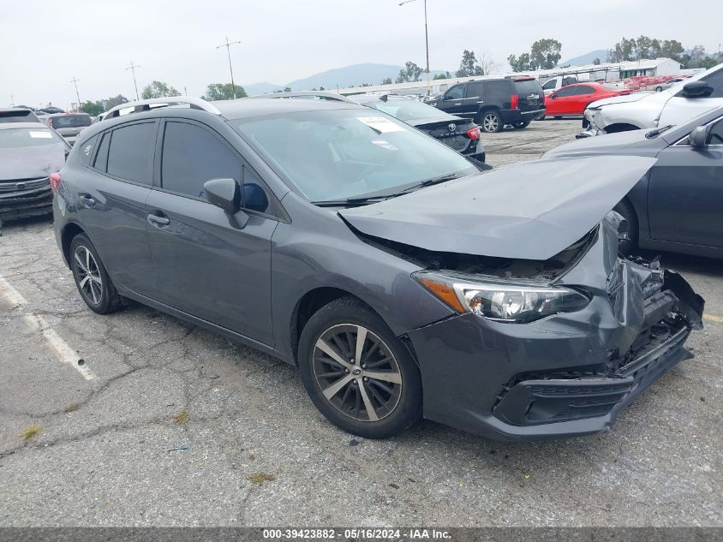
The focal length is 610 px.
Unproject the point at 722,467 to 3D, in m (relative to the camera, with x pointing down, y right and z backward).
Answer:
(0.88, 1.62, -2.72)

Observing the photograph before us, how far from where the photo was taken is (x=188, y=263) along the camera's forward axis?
3.83m

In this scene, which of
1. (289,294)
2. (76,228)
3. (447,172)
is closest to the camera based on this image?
(289,294)

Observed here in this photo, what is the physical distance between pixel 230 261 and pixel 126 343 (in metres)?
1.65

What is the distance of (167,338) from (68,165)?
73.0 inches

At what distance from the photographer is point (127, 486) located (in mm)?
2890

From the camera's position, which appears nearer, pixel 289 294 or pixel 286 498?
pixel 286 498

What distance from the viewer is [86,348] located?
15.1 ft

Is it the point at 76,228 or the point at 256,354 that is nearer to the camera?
the point at 256,354

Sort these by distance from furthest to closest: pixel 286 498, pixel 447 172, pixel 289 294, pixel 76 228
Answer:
1. pixel 76 228
2. pixel 447 172
3. pixel 289 294
4. pixel 286 498

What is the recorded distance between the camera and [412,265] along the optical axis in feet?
8.96

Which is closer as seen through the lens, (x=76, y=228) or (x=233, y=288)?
(x=233, y=288)

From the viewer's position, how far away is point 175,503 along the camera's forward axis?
274 centimetres

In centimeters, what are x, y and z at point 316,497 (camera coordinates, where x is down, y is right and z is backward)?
(102, -20, -272)

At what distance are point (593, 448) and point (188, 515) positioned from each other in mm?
1916

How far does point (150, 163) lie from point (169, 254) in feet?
2.36

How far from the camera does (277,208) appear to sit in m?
3.30

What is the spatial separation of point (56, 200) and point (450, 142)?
621 centimetres

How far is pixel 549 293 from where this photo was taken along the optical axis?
2.58 m

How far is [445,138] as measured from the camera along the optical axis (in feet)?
32.1

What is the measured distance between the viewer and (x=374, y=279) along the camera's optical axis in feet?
9.13

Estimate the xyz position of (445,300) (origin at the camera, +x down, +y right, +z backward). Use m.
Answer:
(0.13, 0.36, -2.60)

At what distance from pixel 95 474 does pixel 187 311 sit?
129 cm
